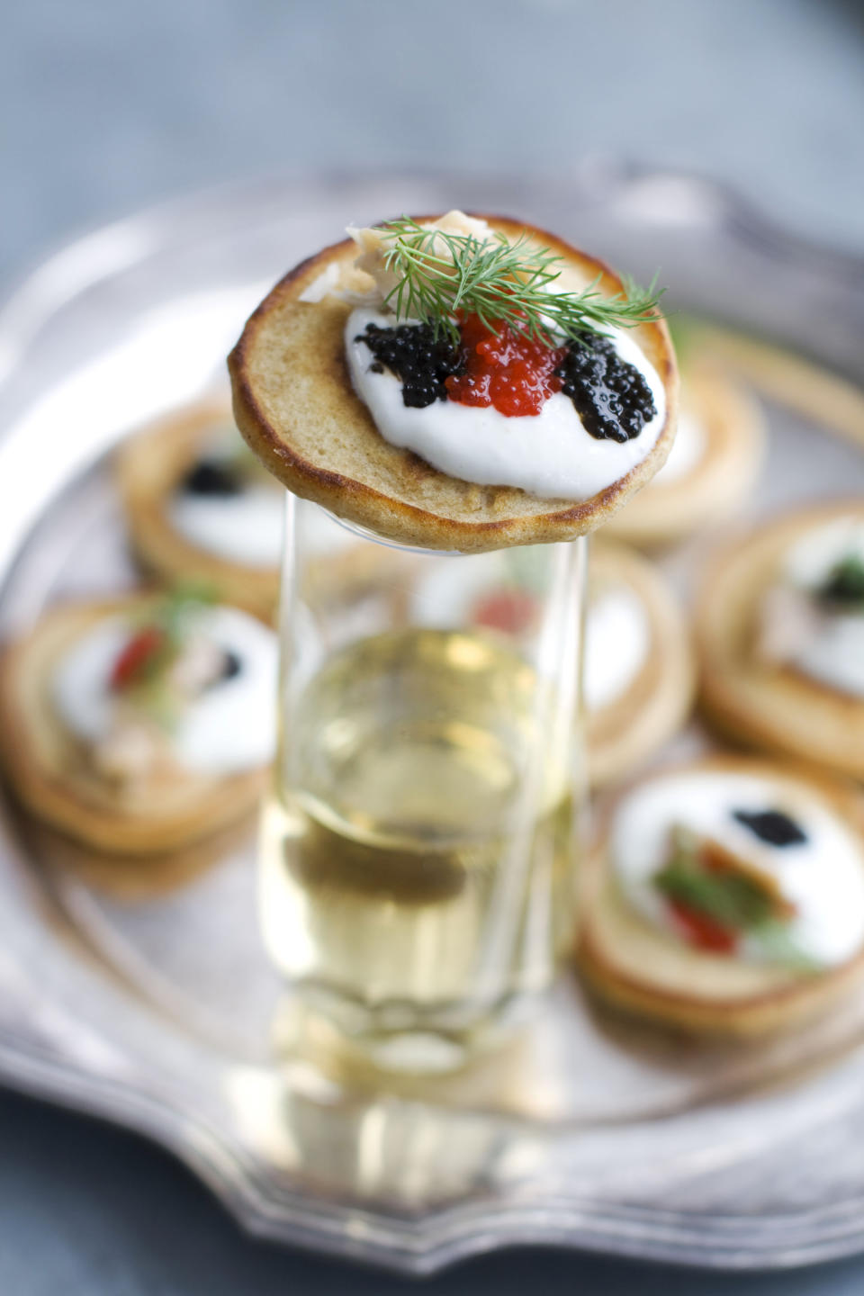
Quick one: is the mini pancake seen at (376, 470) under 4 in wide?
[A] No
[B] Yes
B

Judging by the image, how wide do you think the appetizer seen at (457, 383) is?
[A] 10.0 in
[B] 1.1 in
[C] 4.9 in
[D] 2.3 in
D

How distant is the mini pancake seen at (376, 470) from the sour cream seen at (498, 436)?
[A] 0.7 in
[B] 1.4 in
A

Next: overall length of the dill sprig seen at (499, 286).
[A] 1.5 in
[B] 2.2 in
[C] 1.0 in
A

